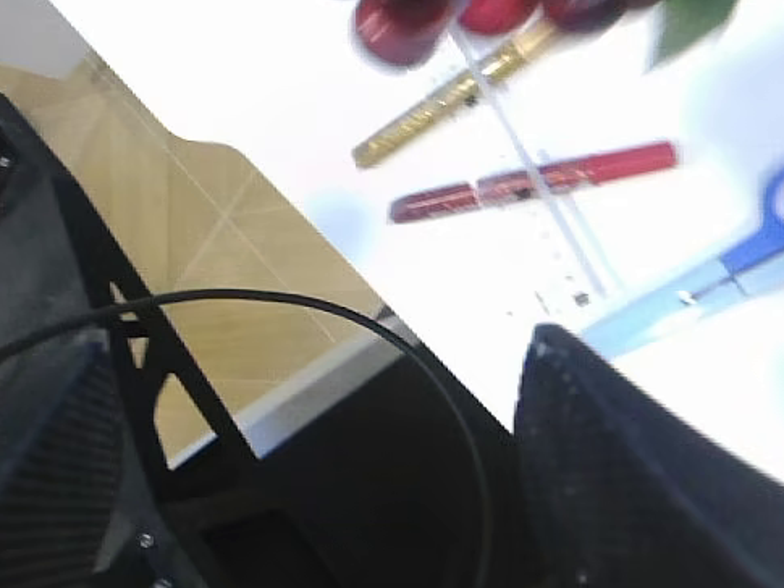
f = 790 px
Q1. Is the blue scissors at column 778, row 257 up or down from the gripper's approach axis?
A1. Move down.

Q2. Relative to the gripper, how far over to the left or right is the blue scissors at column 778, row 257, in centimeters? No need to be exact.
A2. Close to 17 cm right.

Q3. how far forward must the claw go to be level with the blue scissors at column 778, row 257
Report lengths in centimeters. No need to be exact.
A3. Approx. 15 cm.

